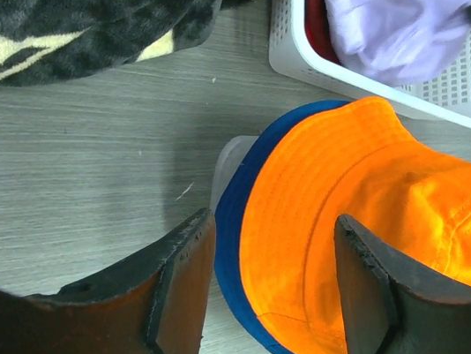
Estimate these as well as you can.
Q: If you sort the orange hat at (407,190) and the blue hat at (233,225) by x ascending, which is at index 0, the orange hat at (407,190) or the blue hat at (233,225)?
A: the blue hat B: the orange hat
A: A
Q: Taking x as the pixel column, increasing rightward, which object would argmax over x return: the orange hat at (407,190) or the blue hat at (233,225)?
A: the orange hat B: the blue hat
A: A
